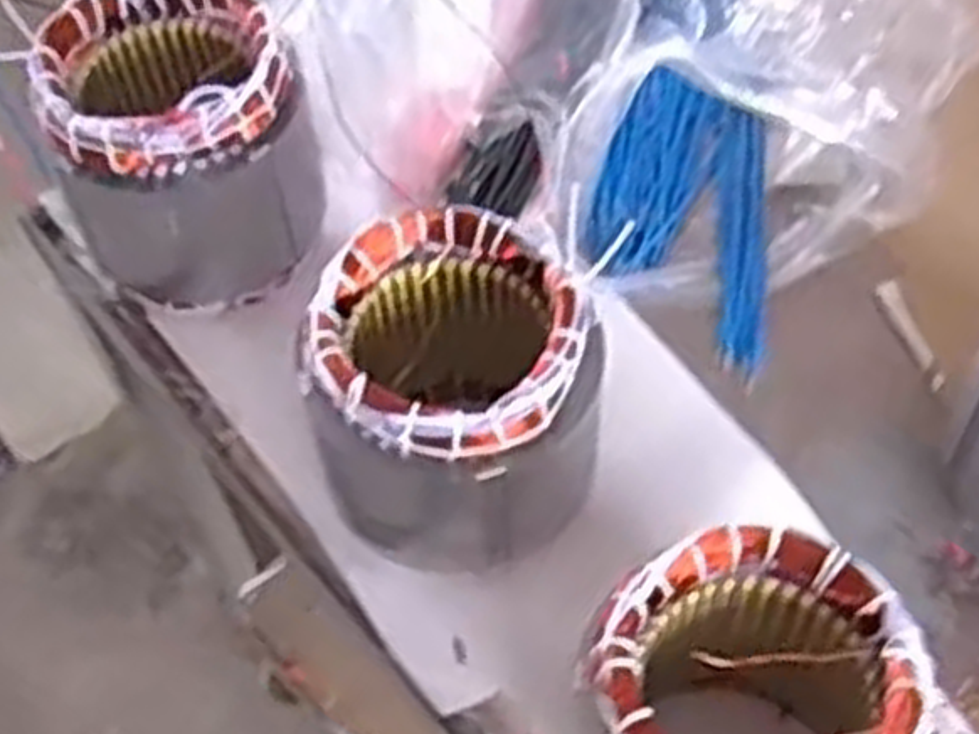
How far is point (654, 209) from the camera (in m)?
0.87
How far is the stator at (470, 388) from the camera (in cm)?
71.3
